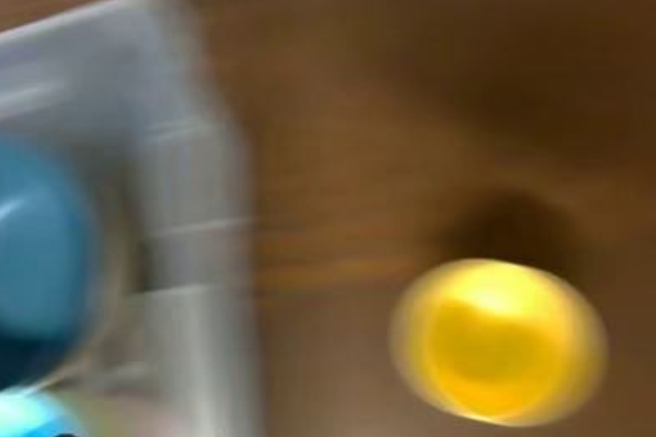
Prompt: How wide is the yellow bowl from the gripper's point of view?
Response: 0.074 m.

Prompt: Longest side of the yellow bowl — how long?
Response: 0.122 m.

